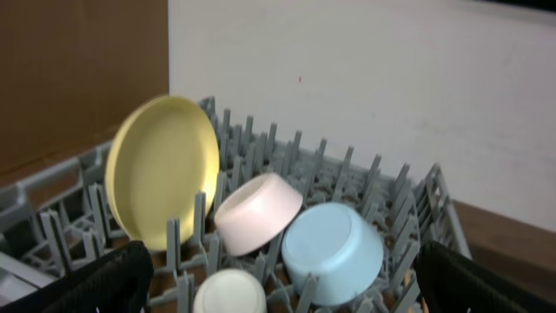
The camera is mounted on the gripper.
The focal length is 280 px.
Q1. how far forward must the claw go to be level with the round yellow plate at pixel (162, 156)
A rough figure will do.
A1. 24 centimetres.

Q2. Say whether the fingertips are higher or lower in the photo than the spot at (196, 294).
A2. Higher.

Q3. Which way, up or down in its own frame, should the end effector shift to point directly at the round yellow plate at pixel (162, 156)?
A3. Down.

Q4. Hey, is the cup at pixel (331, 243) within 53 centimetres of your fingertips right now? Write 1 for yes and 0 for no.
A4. 1

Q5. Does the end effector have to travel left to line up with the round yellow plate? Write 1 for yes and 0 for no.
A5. 1

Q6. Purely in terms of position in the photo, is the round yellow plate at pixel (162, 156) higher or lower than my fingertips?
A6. Higher.

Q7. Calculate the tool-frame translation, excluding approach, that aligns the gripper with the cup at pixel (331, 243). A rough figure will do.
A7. 5 centimetres to the right, 14 centimetres down.

